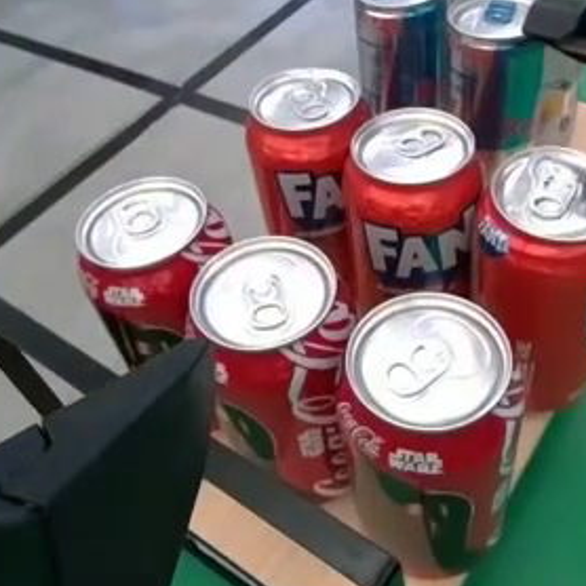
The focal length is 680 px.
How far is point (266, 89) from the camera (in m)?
0.339
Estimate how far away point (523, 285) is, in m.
0.271
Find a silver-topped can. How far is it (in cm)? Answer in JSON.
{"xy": [433, 391], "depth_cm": 21.5}
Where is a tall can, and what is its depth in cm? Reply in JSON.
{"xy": [555, 237], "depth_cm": 25.9}
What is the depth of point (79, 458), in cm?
6.7
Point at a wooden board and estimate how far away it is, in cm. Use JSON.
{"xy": [264, 551], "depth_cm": 30.2}
